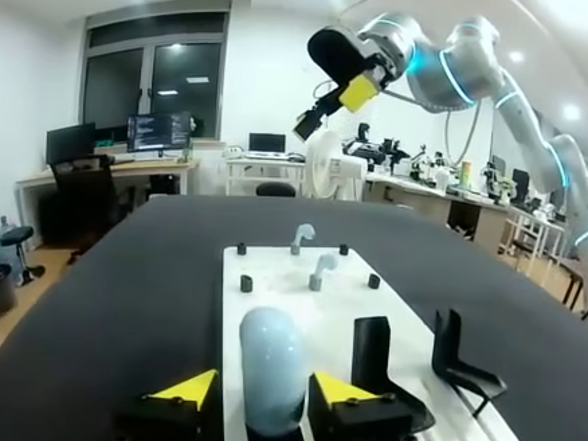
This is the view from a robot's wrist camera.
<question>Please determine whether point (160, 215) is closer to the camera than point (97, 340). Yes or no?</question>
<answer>No</answer>
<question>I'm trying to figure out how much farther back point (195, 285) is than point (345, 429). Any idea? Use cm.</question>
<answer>Around 17.1 centimeters deeper.</answer>
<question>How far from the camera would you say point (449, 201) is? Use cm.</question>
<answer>151.8 centimeters.</answer>
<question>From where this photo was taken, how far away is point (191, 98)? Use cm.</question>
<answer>Around 243.4 centimeters.</answer>
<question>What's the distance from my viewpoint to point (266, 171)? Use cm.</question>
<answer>209.7 centimeters from the camera.</answer>
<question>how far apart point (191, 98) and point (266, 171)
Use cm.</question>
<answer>117.3 centimeters</answer>
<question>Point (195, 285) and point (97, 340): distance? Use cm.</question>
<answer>It's about 10.4 centimeters.</answer>
